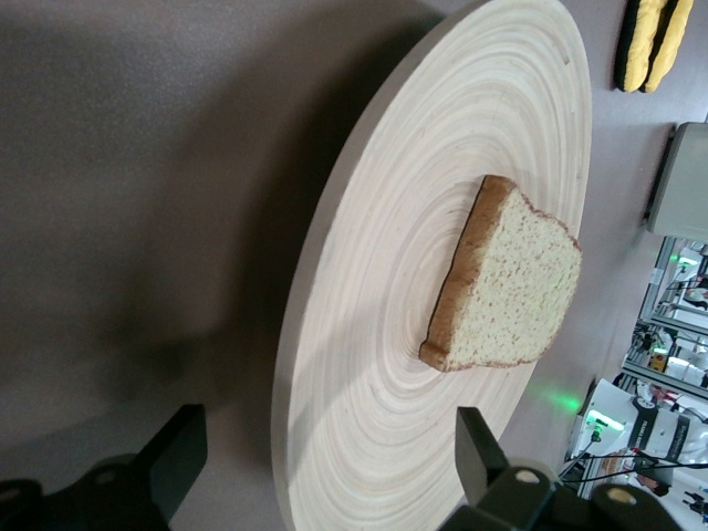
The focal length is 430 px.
[request] If the brown crust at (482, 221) were nudged toward the picture's centre line, which way would it travel, left or right?
[reply] left
[request] Suppose the brown crust was the goal and the gripper had been traveling to the left as the camera sees it. Has it overshot or stopped short?
[reply] overshot
